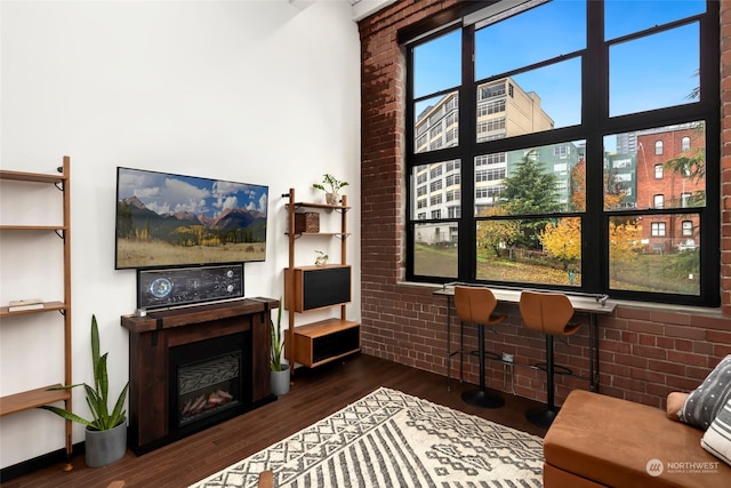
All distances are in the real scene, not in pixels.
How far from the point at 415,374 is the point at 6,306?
11.8 feet

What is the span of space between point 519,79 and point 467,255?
199 centimetres

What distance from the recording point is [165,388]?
108 inches

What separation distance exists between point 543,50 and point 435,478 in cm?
403

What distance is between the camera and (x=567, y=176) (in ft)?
11.6

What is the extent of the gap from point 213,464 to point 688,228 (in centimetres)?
409

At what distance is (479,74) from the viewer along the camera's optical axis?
4.12 metres

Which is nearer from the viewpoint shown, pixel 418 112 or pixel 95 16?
pixel 95 16

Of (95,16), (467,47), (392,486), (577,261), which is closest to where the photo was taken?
(392,486)

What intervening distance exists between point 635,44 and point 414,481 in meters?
4.00

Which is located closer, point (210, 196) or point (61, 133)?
point (61, 133)

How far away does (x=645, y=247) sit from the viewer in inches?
123

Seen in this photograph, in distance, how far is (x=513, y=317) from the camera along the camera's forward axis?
364 centimetres

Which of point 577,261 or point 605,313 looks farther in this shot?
point 577,261

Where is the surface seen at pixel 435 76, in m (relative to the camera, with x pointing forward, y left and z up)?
(4.54, -0.89, 2.13)

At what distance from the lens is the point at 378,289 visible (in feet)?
15.6

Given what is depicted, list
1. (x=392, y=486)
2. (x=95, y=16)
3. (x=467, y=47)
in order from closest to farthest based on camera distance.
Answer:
1. (x=392, y=486)
2. (x=95, y=16)
3. (x=467, y=47)

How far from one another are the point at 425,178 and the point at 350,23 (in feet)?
7.76

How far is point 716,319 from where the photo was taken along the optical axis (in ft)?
8.68

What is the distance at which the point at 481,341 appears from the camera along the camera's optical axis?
11.7ft

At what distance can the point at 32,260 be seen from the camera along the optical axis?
241 centimetres

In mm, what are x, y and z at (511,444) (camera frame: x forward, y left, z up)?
(2684, -1095, -1503)

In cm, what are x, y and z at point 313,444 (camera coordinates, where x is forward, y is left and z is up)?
(268, 39, -150)
